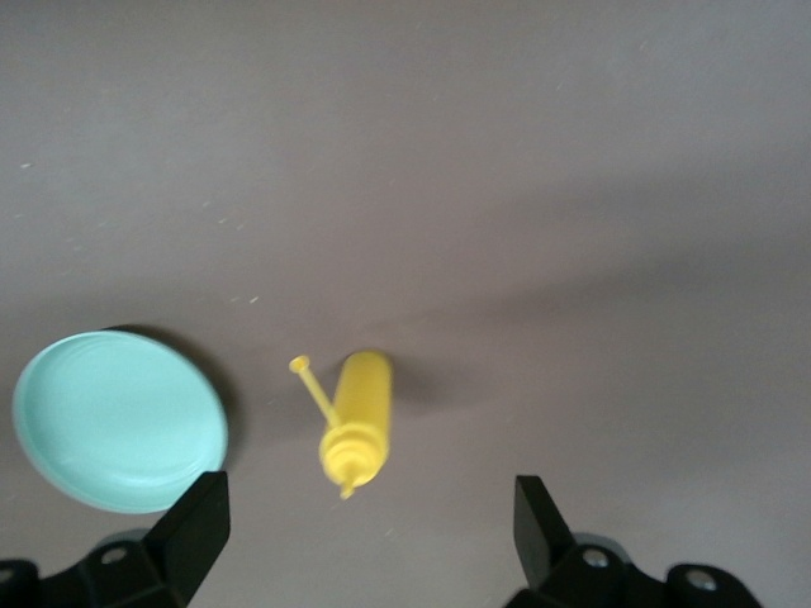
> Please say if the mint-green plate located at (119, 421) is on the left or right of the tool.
Left, I think.
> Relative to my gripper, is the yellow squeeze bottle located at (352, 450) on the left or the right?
Left, no doubt.
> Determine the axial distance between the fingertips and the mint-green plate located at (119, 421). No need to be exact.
Close to 13in.
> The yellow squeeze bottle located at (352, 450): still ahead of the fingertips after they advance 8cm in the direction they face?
Yes.
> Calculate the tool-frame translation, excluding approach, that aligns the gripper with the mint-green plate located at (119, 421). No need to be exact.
Shift 11in left and 4in down.
